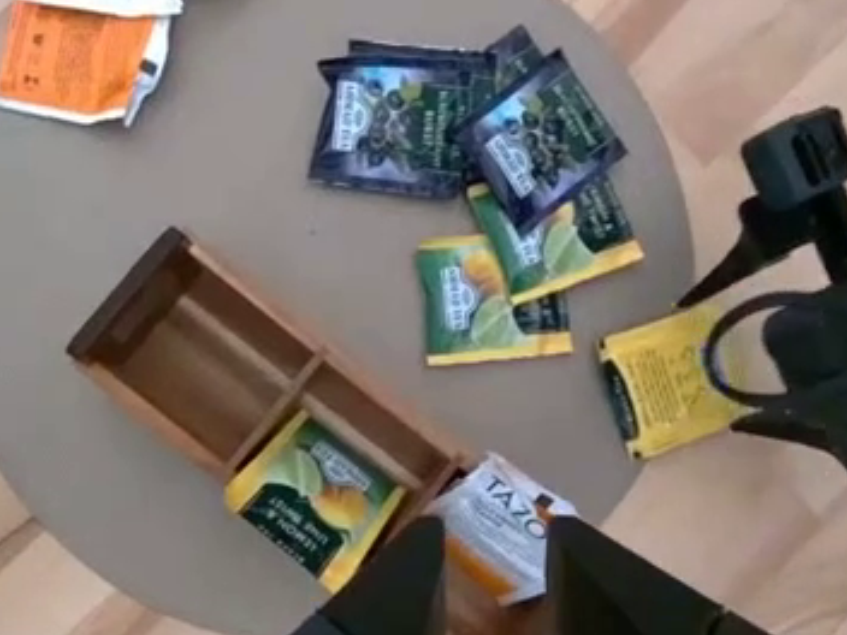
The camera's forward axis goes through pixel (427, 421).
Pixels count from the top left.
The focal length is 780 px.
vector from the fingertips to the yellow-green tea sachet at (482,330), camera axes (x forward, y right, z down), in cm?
(28.6, 1.8, -6.5)

